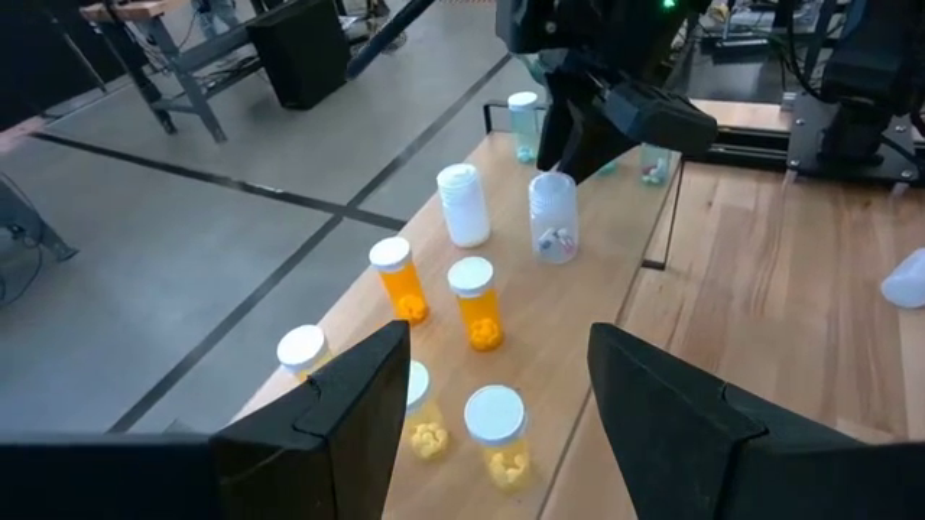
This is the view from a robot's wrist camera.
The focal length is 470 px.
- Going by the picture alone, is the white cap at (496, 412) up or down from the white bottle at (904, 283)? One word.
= down
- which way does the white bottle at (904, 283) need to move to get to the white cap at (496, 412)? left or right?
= left
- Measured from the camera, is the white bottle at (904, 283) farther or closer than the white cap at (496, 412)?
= farther
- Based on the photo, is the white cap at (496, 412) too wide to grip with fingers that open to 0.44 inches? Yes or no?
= yes
